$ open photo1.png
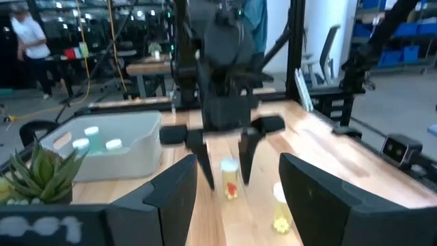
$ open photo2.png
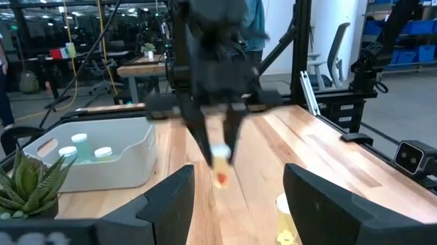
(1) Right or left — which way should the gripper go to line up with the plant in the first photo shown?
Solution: left
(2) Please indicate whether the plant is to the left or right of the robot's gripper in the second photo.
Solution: left
